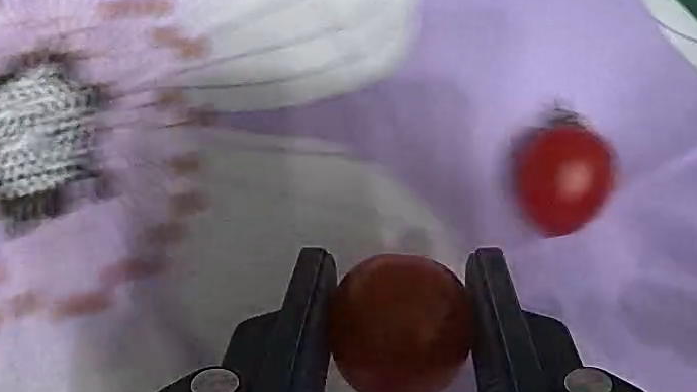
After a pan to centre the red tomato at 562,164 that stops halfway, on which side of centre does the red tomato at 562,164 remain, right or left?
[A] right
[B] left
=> A
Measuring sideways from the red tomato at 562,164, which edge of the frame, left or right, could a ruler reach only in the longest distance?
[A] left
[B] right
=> A
